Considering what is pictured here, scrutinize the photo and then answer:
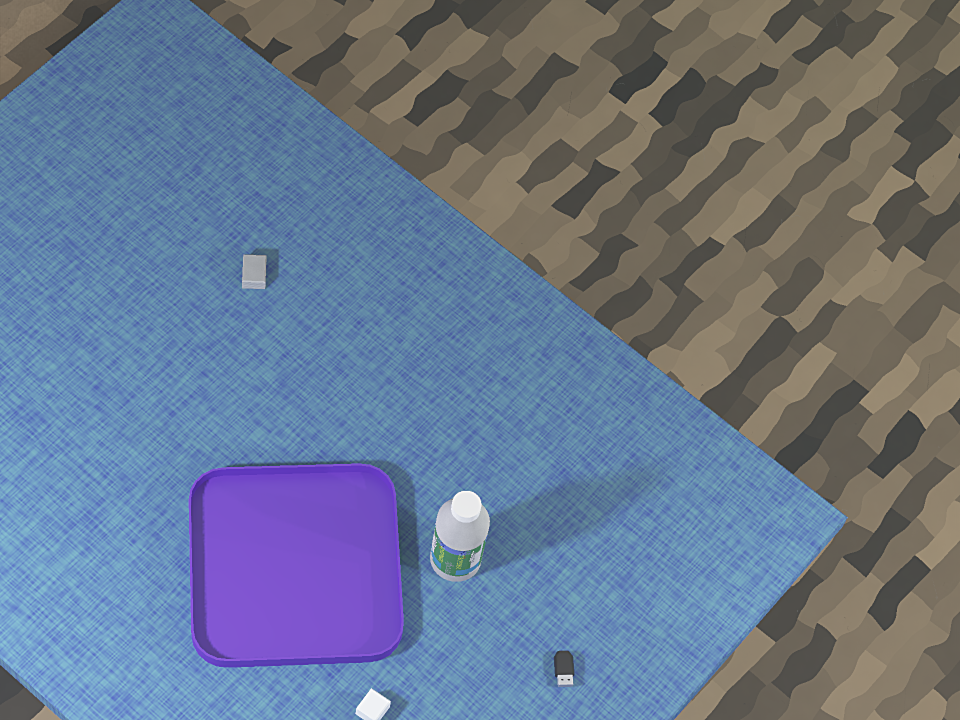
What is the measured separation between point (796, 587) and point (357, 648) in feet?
3.844

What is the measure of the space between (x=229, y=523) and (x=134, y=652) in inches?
6.87

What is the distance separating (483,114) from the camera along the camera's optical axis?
153.53 inches

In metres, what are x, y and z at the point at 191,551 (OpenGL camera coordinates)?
(-0.305, -0.202, -2.571)

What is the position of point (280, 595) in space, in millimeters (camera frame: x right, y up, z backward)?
(-211, -249, -2575)

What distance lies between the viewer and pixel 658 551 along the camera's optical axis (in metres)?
2.641

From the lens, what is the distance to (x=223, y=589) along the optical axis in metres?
2.572

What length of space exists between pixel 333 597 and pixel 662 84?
1.610 metres

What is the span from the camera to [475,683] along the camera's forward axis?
2552mm

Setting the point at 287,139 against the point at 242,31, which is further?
the point at 242,31

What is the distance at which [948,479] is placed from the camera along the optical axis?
3670 millimetres

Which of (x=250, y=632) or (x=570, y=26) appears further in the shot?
(x=570, y=26)

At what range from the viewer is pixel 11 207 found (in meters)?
2.767

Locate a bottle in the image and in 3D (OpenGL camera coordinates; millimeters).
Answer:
[459, 537], at (-21, -183, -2511)

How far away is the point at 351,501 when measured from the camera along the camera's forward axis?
2632mm

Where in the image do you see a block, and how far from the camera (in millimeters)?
(373, 706), 2509 millimeters

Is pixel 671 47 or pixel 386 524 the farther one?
pixel 671 47

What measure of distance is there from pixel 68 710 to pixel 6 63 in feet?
5.352

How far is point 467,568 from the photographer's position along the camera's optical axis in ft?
8.450
